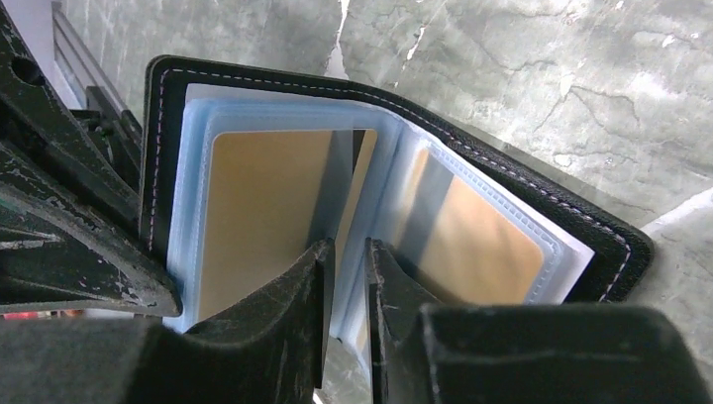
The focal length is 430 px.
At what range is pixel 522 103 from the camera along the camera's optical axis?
108 mm

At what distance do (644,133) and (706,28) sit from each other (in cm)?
2.2

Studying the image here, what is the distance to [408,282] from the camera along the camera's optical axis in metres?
0.102

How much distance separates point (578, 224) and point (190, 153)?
94 millimetres

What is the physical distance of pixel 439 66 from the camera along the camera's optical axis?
0.125 meters

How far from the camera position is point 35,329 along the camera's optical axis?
1.35 inches

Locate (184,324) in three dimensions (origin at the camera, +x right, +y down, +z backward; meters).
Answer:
(-0.052, 0.037, -0.131)

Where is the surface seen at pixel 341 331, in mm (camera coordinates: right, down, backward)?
(-6, 51, -171)

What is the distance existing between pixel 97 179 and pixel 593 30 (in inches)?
5.32

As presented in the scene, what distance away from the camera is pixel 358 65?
15.1 cm

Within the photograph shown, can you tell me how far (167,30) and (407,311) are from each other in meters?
0.267

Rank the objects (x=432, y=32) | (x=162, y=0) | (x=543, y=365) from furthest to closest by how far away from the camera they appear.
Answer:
(x=162, y=0), (x=432, y=32), (x=543, y=365)

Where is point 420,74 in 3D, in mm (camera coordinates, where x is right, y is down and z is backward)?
(20, -39, -131)

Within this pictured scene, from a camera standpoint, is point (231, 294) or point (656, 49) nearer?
point (656, 49)

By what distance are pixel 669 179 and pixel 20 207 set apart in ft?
0.527

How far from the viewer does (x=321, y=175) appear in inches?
5.29

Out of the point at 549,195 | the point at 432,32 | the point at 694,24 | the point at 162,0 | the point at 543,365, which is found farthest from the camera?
the point at 162,0

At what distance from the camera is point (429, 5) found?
4.91 inches

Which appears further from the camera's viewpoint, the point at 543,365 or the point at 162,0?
the point at 162,0

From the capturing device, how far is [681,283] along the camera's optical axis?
0.088m

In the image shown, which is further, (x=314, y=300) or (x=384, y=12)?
(x=384, y=12)

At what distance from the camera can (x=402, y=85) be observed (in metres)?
0.137
